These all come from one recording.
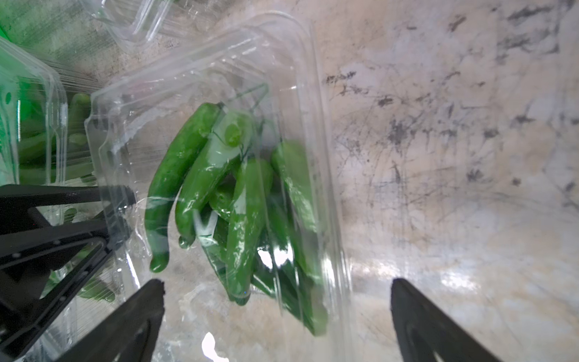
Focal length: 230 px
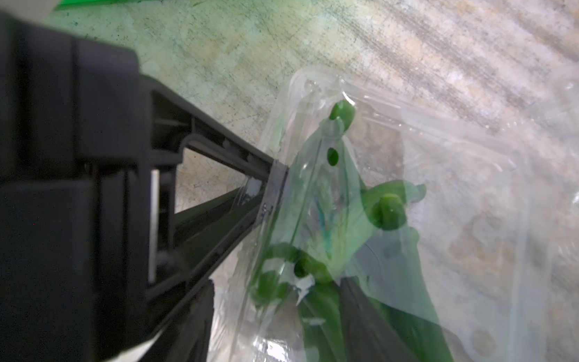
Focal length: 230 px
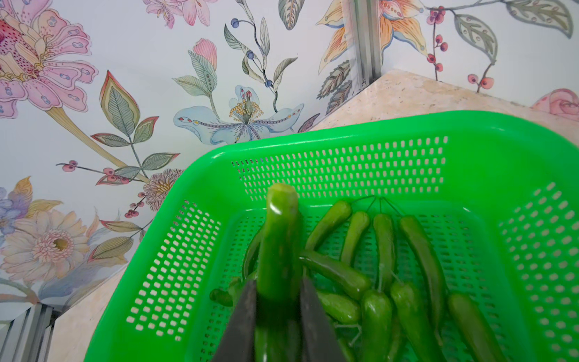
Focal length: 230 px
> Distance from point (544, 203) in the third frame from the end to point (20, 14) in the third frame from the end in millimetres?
516 mm
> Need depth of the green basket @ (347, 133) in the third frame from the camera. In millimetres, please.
247 mm
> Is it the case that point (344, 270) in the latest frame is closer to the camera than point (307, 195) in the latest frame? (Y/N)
Y
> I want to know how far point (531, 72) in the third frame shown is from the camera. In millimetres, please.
298 mm
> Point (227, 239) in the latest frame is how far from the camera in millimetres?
320 mm
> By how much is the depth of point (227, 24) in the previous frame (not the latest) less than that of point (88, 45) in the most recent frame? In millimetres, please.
67 mm
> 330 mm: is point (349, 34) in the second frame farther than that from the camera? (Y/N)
N
